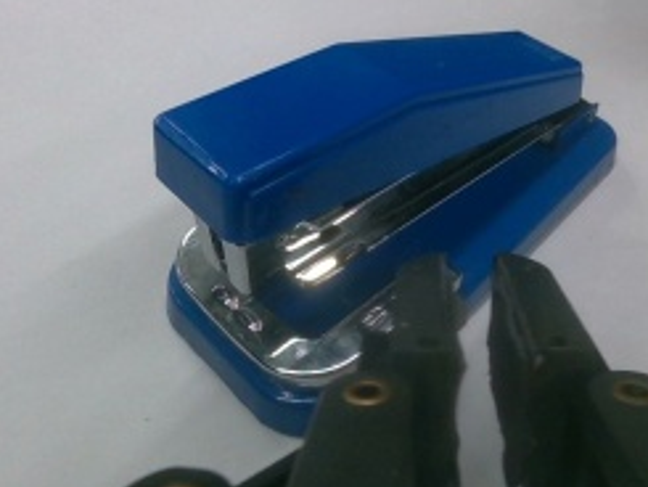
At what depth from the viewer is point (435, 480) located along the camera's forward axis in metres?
0.076

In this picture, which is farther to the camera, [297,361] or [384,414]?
[297,361]

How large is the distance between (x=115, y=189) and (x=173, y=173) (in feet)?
0.268

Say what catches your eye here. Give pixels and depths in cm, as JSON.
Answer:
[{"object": "stapler", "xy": [382, 120], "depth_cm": 10.2}, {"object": "white table", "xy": [11, 215], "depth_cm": 16.5}]

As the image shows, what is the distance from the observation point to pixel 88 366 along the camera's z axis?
0.133 metres

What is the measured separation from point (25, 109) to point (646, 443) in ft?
0.645

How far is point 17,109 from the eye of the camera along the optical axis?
0.194 m

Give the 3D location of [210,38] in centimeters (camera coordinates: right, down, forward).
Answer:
(-4.0, -7.5, 22.1)

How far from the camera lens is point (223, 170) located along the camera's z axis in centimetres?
8.9

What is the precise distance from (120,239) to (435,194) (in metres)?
0.083

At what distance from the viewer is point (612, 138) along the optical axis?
165mm

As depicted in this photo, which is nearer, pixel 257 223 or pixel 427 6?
pixel 257 223

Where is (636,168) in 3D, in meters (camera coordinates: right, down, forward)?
(0.099, -0.024, 0.171)

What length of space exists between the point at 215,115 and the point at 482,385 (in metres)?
0.077

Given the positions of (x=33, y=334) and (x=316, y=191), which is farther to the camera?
(x=33, y=334)

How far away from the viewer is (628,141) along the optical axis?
0.179 m

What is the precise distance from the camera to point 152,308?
5.60 inches

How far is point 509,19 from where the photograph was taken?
0.759ft
